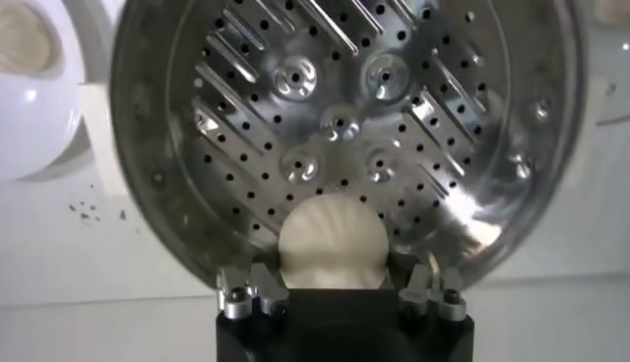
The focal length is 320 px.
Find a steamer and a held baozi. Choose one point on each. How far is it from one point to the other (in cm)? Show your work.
Steamer: at (340, 123), depth ≈ 27.2 cm
Held baozi: at (333, 243), depth ≈ 21.3 cm
Difference across the image ≈ 9.0 cm
Depth difference = 27.2 - 21.3 = 5.9 cm
Total distance = sqrt(difference across the image^2 + depth difference^2) = sqrt(9.0^2 + 5.9^2) = 10.8 cm
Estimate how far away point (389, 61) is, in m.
0.252
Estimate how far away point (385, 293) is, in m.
0.164
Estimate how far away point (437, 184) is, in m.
0.294
